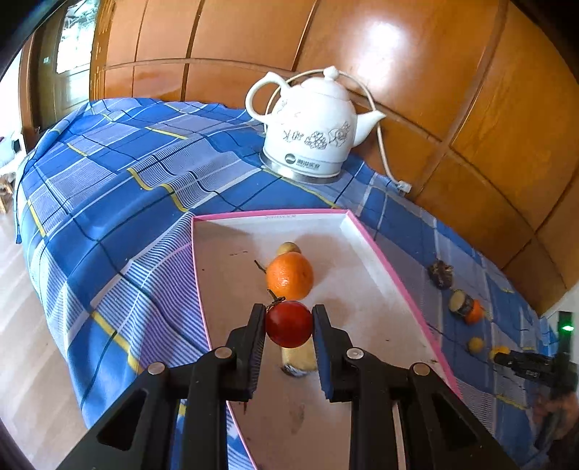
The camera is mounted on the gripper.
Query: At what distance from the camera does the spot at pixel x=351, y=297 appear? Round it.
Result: 22 cm
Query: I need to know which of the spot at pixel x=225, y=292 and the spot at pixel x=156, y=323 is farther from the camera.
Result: The spot at pixel x=225, y=292
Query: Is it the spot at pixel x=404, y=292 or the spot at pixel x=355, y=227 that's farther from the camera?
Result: The spot at pixel x=355, y=227
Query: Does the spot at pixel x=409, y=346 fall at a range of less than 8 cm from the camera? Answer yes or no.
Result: No
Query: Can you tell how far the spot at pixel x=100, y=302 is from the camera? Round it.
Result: 14 cm
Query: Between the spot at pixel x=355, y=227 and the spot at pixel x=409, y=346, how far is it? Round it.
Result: 15 cm
